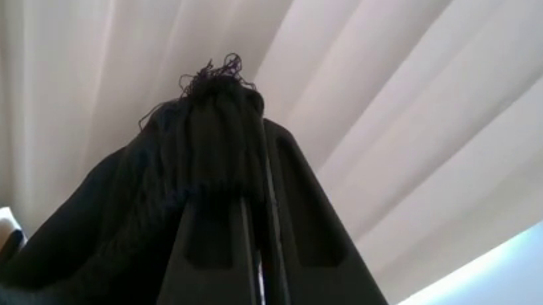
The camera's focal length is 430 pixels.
Query: Find the depth of the surface at (510,141).
Result: 76.8 centimeters.
Query: Work out which of the surface at (52,104) and the surface at (537,37) is closer to the camera.
Result: The surface at (537,37).
Query: How far is the surface at (485,9) from me, looking through this camera?
Result: 61.5 centimeters.
Query: How far is the surface at (482,55) from me, looking through this camera?
Result: 66.1 centimeters.
Query: I'd like the distance from the camera to the surface at (473,92).
Result: 70.8 centimeters.
Query: Compute the depth of the surface at (526,120) in camera coordinates.
Result: 73.5 centimeters.
